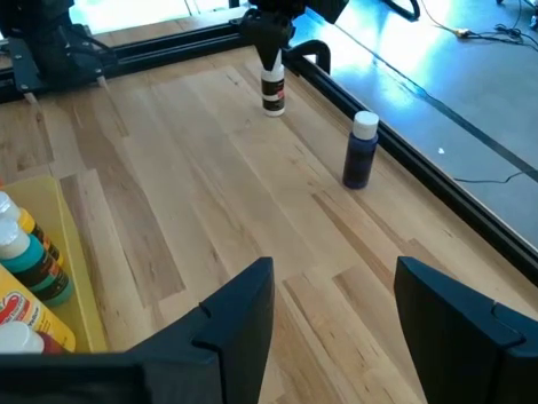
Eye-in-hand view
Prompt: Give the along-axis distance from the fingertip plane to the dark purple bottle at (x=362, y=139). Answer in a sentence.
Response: Counting only the direction the gripper points, the dark purple bottle at (x=362, y=139) is ahead of the jaw tips by 32.5 cm.

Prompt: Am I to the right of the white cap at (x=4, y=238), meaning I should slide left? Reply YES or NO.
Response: YES.

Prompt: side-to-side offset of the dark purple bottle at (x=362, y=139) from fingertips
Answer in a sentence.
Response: For the fingers to line up with the dark purple bottle at (x=362, y=139), the hand should shift 5.3 cm right.

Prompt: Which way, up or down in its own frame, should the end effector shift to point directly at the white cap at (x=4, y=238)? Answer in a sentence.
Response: In gripper coordinates, the vertical direction toward the white cap at (x=4, y=238) is down.

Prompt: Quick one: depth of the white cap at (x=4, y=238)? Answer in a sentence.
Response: In camera coordinates, the white cap at (x=4, y=238) has a depth of 28.6 cm.

